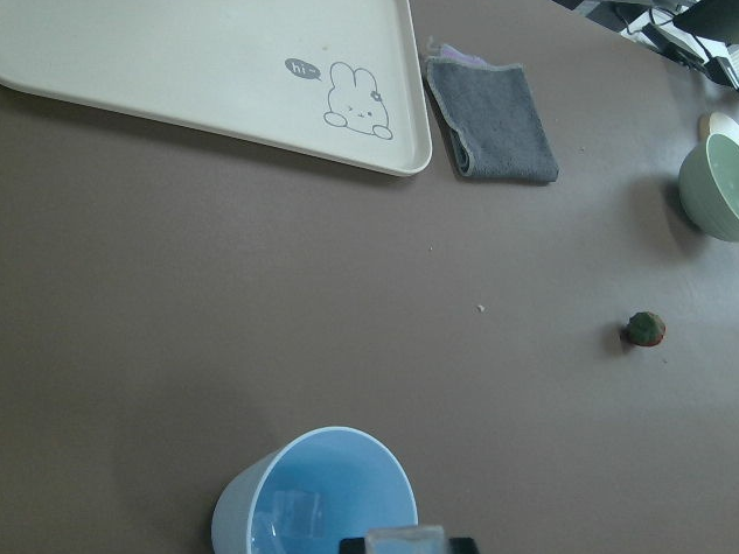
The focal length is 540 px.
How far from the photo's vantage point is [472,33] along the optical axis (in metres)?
0.539

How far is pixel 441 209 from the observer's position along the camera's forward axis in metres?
0.429

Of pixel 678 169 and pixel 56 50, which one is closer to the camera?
pixel 56 50

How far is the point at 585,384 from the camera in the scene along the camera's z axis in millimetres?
444

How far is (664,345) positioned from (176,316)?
0.452 m

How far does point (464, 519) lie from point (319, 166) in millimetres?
253

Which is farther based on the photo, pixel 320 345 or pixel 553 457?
pixel 553 457

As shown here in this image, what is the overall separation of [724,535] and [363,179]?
0.438m

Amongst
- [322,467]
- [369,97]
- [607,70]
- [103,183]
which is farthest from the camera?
[607,70]

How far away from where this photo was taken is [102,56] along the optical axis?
0.323 m

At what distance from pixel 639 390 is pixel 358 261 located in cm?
28.9

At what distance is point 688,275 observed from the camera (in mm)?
591

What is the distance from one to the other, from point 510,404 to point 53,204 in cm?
31.8

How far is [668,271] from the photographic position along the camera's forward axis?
0.574 meters

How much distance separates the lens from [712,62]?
33.35 inches

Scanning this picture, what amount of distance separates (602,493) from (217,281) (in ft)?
1.068

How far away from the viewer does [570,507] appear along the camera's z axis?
389mm

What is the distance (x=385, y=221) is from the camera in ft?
1.297

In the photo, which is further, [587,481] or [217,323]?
[587,481]

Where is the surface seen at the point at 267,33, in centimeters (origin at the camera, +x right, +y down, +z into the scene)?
(-7.4, -17.9, 39.8)

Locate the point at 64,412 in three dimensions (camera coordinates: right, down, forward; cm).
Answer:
(-14.2, 6.3, 25.2)

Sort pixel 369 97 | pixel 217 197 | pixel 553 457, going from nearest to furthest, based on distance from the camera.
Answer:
pixel 217 197
pixel 553 457
pixel 369 97

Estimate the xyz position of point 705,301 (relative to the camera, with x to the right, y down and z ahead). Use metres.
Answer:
(0.367, 0.027, 0.592)
